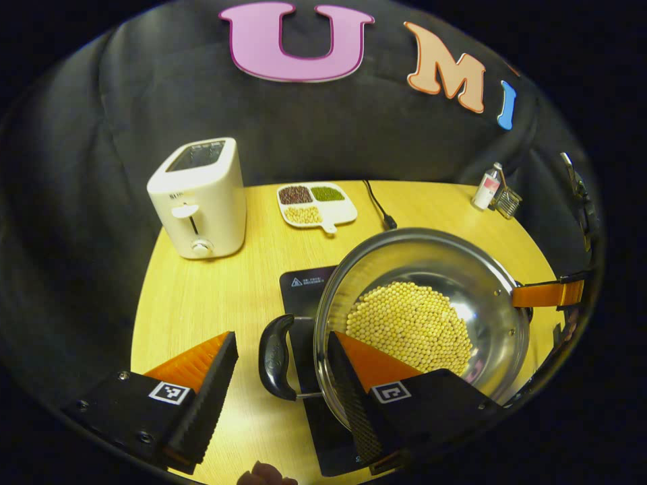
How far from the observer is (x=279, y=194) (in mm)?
452

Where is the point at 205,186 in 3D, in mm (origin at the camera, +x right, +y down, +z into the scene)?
(-136, -76, 217)

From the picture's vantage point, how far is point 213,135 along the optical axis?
0.35 metres

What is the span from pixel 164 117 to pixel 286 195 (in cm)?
33.6

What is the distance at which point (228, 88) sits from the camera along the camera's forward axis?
28.3 centimetres

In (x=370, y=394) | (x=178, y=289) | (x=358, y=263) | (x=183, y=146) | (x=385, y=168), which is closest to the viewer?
(x=370, y=394)

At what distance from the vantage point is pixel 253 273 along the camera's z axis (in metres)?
0.31

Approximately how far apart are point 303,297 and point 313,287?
0.75 inches

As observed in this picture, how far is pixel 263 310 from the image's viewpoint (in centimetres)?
26.7

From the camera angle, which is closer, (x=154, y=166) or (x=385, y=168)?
(x=154, y=166)

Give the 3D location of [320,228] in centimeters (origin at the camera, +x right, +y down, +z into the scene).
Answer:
(-0.5, -3.1, 40.6)

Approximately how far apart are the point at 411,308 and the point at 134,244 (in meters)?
0.59

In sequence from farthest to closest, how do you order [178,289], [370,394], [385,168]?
[385,168] → [178,289] → [370,394]

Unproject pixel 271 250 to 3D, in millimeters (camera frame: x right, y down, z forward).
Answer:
(-86, 15, 348)

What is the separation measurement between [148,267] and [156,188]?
16.4cm

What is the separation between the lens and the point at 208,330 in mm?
225

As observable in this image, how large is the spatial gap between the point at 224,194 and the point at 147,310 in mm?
218

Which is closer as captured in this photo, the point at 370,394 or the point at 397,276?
the point at 370,394

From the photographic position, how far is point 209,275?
11.24 inches

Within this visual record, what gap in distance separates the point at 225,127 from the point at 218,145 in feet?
0.23

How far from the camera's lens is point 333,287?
18.4 centimetres

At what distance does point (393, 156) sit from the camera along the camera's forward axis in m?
0.53
